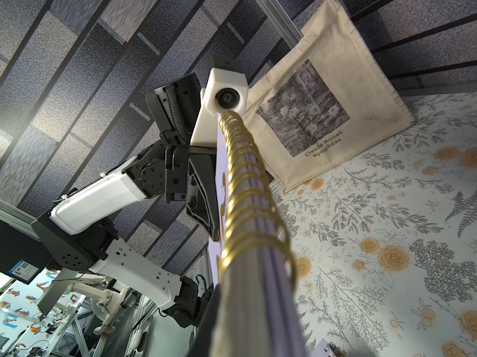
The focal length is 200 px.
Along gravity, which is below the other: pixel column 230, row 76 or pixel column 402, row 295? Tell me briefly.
It's pixel column 402, row 295.
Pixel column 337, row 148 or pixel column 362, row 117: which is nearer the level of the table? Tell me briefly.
It's pixel column 337, row 148.
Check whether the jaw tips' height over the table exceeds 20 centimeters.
yes
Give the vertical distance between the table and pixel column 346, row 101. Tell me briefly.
It's 12 centimeters up.
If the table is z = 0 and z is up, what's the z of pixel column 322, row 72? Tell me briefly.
It's 20 centimeters up.
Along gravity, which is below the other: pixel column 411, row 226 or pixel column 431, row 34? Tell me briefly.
Pixel column 411, row 226 is lower.
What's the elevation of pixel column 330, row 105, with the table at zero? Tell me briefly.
Its height is 13 centimeters.
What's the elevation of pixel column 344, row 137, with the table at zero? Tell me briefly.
It's 5 centimeters up.
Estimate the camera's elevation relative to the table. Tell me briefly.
It's 36 centimeters up.
